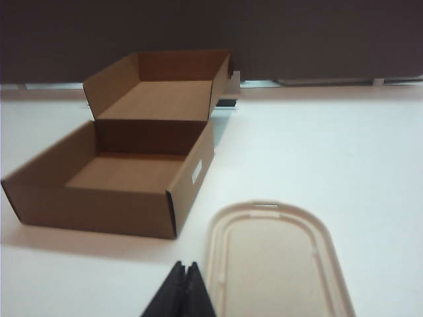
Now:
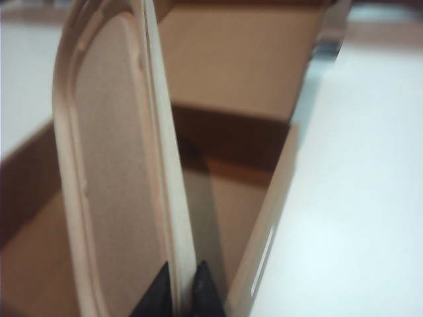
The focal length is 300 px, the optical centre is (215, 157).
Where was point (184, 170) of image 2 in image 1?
[153, 155]
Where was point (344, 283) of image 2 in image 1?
[240, 180]
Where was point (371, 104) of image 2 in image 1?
[254, 122]
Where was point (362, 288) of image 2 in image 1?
[248, 180]
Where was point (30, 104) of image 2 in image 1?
[32, 140]
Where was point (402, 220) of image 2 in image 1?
[266, 158]
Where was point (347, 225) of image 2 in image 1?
[242, 163]
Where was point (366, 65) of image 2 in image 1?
[251, 107]
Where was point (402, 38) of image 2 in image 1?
[271, 95]
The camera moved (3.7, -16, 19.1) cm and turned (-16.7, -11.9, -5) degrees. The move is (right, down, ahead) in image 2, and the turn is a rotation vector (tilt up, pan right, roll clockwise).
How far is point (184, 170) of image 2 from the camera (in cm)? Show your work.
Same point in image 1: (153, 155)
Lens distortion: small
With the camera's turn undone = (153, 155) rotated by (16.7, 11.9, 5) degrees = (219, 63)
Disparity in y = 63 - 170 = -107 px
Pixels from centre = 63 - 157 = -94 px
Depth = (focal length * move down - pixels from centre * move ahead) / disparity = (300 * (-16) - (-94) * 19.1) / (-107) = (-4800 - (-1795.4)) / (-107) = -3004.6 / (-107) = 28.1 cm
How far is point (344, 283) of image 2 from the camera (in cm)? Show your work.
Same point in image 1: (240, 180)
Lens distortion: small
With the camera's turn undone = (240, 180) rotated by (16.7, 11.9, 5) degrees = (308, 96)
Disparity in y = 96 - 283 = -187 px
Pixels from centre = 96 - 157 = -61 px
Depth = (focal length * move down - pixels from centre * move ahead) / disparity = (300 * (-16) - (-61) * 19.1) / (-187) = (-4800 - (-1165.1)) / (-187) = -3634.9 / (-187) = 19.4 cm
